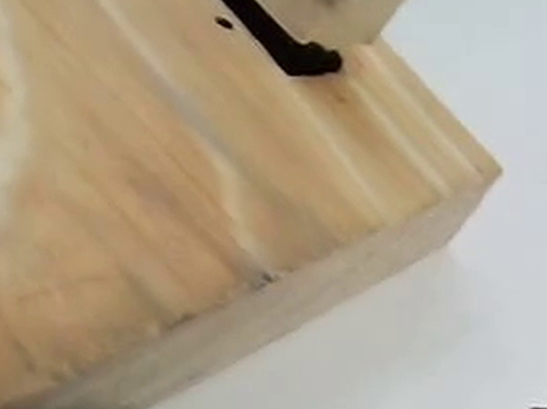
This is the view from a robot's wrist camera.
### Which object has the greater depth, pixel column 253, row 235 or pixel column 327, row 125?
pixel column 327, row 125

### does pixel column 127, row 291 exceed 57 millimeters in distance from the camera
Return a boolean.
true

### which one is more distant pixel column 325, row 249 or pixel column 313, row 321
pixel column 313, row 321

### Taking 70 millimeters as the threshold, is pixel column 157, row 385 beyond it from the camera? Return a boolean.
true

### how far is pixel column 253, row 235 from pixel column 157, row 385 in real life
Answer in millimeters.
31 millimeters

### Estimate how far pixel column 287, row 403 lies from pixel column 313, row 321 in the physical scene. Answer in millimeters.
23 millimeters

